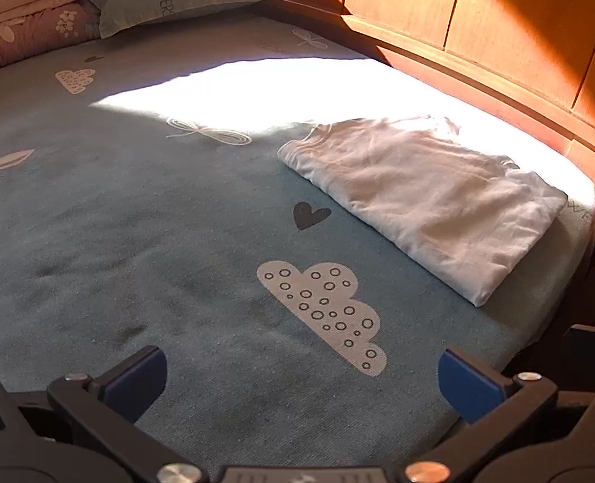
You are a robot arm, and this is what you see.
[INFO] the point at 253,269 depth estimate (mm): 355
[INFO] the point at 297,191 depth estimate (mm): 436
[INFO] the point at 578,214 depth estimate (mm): 483
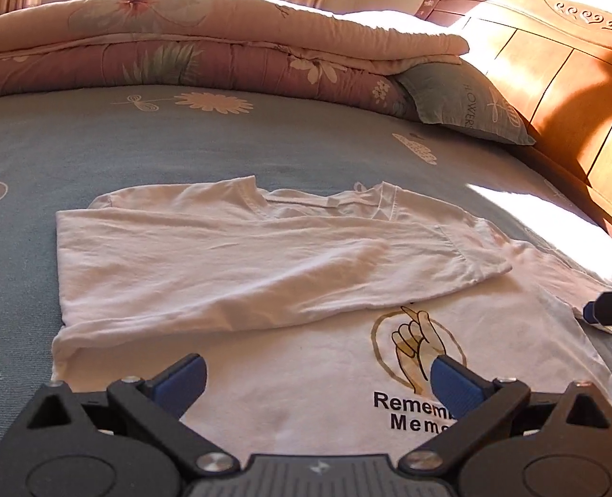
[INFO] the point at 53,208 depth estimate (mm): 264
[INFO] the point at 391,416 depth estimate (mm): 187
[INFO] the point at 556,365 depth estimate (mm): 250
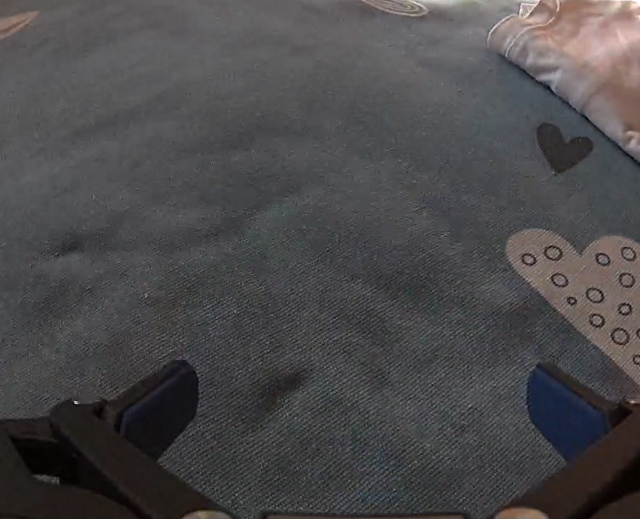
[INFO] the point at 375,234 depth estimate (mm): 226
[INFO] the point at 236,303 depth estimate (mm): 203
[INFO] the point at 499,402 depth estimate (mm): 184
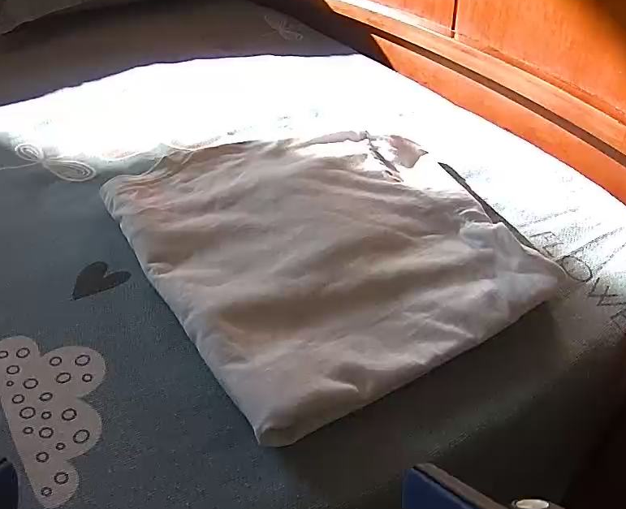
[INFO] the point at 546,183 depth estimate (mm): 551
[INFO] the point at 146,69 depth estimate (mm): 732
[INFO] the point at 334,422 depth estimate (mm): 331
